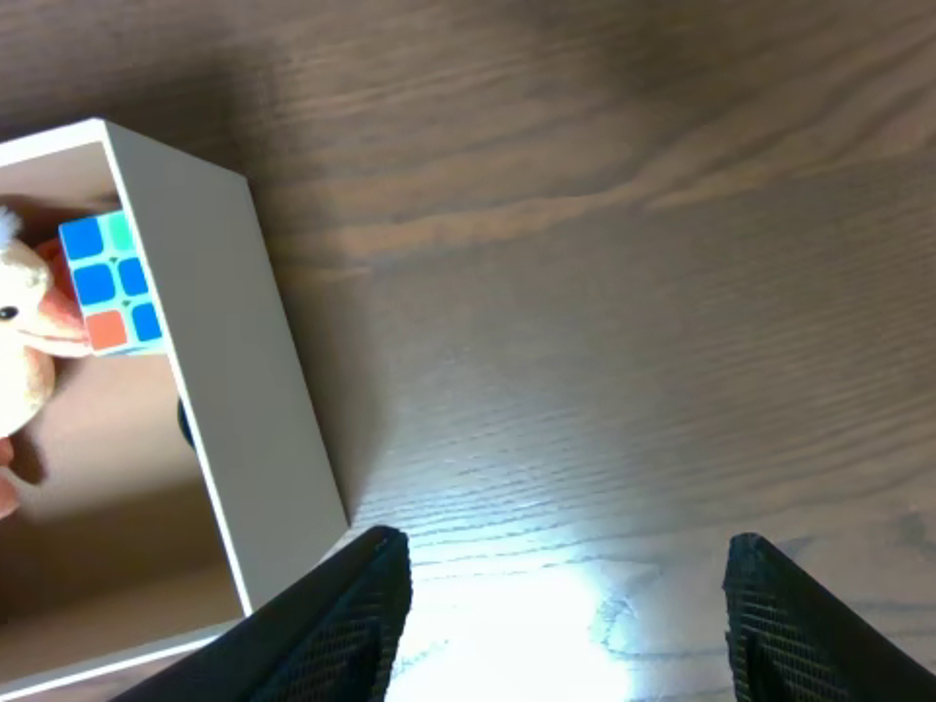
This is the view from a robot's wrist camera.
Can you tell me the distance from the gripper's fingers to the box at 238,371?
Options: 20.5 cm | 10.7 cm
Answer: 20.5 cm
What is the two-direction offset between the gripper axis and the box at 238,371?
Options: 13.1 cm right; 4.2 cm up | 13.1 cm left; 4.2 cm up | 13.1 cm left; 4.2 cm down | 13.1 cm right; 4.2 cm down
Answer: 13.1 cm left; 4.2 cm down
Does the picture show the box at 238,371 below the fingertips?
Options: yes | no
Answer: no
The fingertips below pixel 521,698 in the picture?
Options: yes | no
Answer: no
